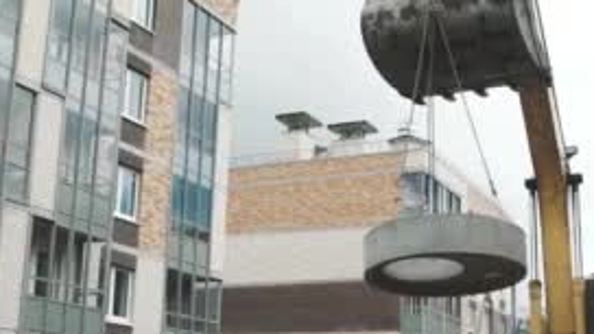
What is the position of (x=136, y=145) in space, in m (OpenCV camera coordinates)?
(-4.52, -0.60, 27.98)

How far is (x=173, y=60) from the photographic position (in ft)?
98.0

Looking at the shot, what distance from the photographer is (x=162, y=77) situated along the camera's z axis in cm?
2930

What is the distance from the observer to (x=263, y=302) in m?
46.3

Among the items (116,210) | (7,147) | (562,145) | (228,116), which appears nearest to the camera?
(562,145)

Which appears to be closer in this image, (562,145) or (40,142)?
(562,145)

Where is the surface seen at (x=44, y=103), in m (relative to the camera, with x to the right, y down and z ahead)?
(-5.80, -1.44, 23.04)

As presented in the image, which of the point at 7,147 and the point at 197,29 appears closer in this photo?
the point at 7,147

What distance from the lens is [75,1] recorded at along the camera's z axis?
2454cm

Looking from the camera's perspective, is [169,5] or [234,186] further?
[234,186]

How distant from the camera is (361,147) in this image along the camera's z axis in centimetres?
4917

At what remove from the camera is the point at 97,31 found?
2524 cm

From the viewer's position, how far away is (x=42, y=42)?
2322 centimetres

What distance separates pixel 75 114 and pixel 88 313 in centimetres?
483

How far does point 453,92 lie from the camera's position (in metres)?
11.9

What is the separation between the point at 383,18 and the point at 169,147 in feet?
61.5

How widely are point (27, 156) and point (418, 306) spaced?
2547cm

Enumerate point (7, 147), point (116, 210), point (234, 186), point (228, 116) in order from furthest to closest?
point (234, 186), point (228, 116), point (116, 210), point (7, 147)

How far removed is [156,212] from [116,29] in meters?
5.39

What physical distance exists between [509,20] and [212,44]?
873 inches

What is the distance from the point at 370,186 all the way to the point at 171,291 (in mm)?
17133

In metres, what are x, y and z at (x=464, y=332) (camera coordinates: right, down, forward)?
(8.97, 8.91, 51.27)

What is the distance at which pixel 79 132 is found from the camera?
2421cm
